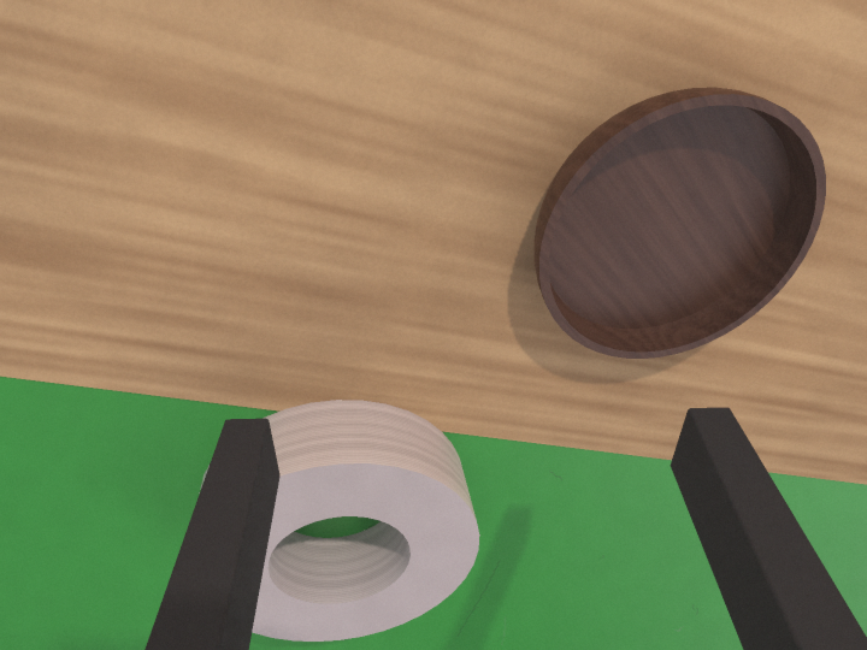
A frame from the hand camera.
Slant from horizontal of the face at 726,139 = 0°
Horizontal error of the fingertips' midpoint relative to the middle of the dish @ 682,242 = 4.9 centimetres
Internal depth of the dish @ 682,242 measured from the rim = 0.7 centimetres
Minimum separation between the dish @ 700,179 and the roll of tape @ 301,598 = 4.0 centimetres
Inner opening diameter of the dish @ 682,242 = 5.3 centimetres
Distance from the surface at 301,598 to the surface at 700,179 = 12.7 centimetres
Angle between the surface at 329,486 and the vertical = 90°
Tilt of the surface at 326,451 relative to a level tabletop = 90°
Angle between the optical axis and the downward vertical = 38°
